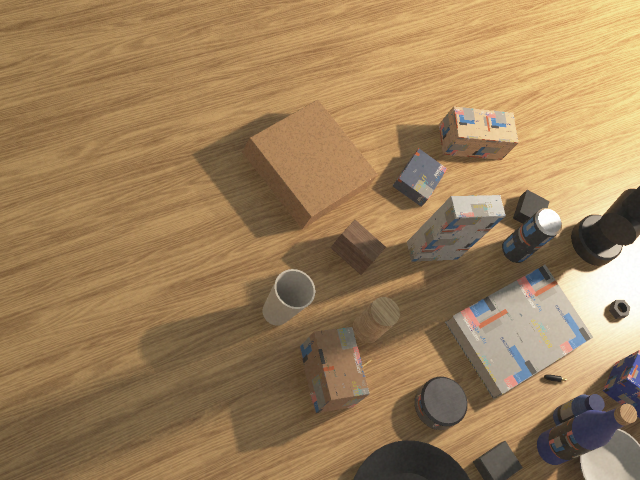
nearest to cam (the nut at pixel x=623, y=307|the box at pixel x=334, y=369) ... The box.
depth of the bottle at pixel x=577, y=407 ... 6 feet.
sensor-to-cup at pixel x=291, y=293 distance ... 6 feet.
